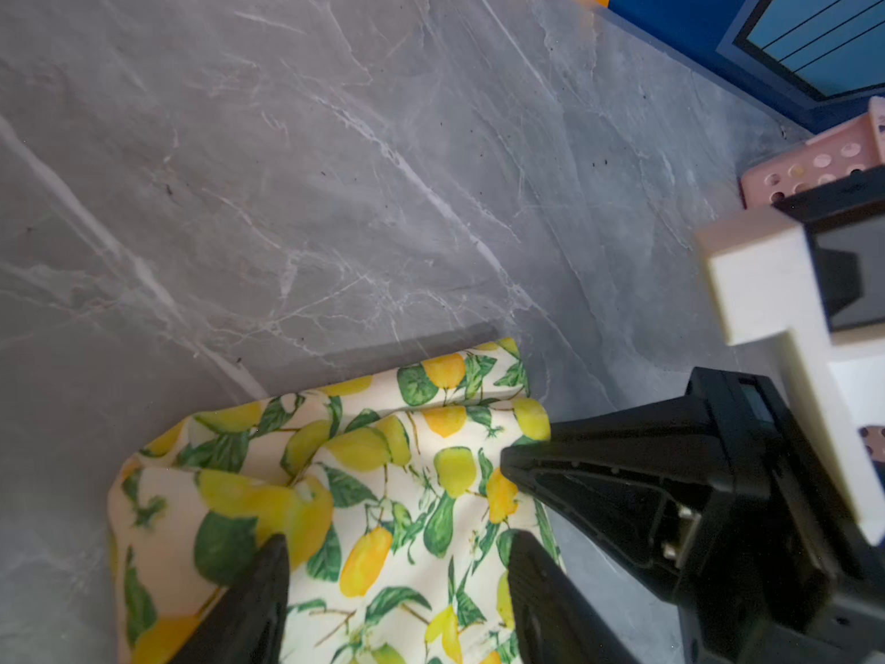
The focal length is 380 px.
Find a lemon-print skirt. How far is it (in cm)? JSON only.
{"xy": [361, 466], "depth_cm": 13.9}
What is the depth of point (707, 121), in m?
0.338
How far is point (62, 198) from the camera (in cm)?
12.5
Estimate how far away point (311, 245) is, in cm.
16.1
